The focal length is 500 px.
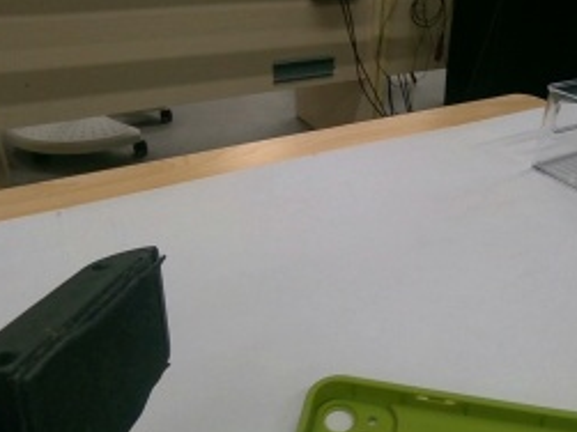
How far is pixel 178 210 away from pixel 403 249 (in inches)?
6.48

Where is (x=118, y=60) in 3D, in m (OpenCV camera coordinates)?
(-0.431, -0.397, 1.345)

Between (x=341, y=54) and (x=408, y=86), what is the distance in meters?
0.313

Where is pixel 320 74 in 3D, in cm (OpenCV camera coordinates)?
(10.6, -44.9, 159.9)

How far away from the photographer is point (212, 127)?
85.07 inches

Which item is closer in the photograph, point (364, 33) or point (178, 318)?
point (178, 318)

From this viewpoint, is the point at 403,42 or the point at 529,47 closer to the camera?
the point at 529,47

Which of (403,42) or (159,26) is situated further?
(403,42)

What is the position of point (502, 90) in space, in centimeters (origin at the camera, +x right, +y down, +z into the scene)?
(64.2, -37.7, 144.1)

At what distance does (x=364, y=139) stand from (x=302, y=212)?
0.185 m

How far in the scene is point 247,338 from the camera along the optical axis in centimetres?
25.7

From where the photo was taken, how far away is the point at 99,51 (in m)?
1.317

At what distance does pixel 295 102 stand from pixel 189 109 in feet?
1.593

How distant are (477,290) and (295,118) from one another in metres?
2.034

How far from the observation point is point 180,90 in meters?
1.449

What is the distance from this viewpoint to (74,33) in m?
1.274

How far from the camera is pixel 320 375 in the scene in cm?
23.4

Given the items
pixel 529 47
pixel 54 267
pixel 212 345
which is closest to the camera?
pixel 212 345

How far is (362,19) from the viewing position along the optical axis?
1.561 metres

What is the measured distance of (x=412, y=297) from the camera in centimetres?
28.1

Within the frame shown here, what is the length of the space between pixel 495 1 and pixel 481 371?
4.568 ft

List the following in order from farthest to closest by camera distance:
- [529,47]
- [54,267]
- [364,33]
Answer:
1. [364,33]
2. [529,47]
3. [54,267]

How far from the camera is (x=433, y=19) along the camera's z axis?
1664 mm
